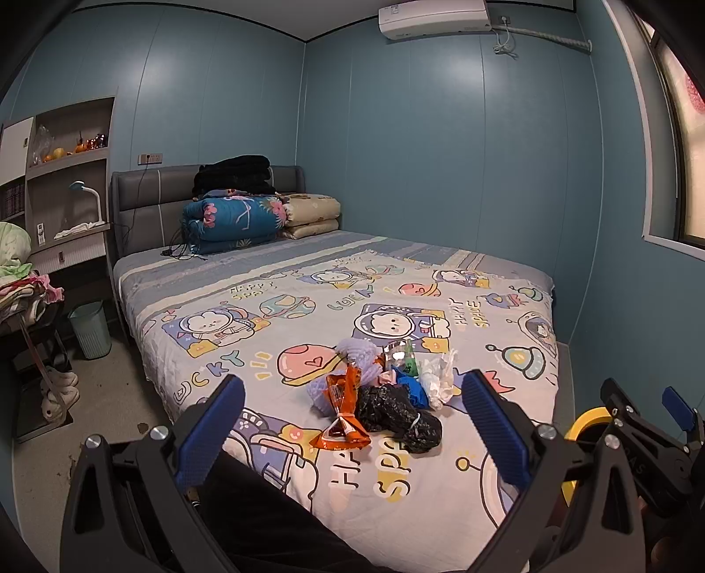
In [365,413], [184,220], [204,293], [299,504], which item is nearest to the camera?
[299,504]

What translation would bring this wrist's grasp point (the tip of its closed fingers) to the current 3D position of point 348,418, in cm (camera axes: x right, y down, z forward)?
(-0.6, 12.9, 21.8)

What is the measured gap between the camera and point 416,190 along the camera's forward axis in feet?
6.230

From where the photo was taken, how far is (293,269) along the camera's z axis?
1.213 metres

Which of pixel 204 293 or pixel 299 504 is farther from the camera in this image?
pixel 204 293

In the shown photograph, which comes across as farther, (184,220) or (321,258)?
(184,220)

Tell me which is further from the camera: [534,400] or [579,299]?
[579,299]

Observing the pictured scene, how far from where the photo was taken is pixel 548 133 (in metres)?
1.162

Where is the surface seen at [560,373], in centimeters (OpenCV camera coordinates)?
(120.0, 42.7, 118.3)

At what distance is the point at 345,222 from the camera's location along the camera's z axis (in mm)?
2372

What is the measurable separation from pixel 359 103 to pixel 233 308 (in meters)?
2.111

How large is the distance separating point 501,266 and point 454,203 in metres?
0.619

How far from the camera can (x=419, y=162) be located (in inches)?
71.15

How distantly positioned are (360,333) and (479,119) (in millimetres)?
1748

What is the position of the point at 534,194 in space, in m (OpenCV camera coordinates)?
(1.186, -0.688, 1.379)

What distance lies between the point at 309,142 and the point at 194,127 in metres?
1.171

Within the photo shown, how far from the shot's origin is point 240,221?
4.885ft

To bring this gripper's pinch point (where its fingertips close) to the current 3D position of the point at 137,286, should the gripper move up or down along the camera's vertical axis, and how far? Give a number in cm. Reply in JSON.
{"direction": "up", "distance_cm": 9.7}

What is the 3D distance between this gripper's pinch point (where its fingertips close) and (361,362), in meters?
0.325

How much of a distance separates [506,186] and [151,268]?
2.231 m

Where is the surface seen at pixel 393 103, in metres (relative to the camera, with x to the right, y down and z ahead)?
(0.328, -1.575, 1.744)

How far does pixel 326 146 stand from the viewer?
2.254 meters

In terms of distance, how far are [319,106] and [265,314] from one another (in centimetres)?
240.4

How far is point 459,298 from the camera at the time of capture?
3.002 ft

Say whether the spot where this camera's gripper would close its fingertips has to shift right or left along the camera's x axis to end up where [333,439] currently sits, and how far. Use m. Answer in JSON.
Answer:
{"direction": "left", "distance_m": 0.027}

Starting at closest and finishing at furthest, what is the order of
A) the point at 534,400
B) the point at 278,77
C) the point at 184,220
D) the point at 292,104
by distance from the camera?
the point at 534,400 < the point at 184,220 < the point at 278,77 < the point at 292,104

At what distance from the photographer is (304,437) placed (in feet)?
1.211
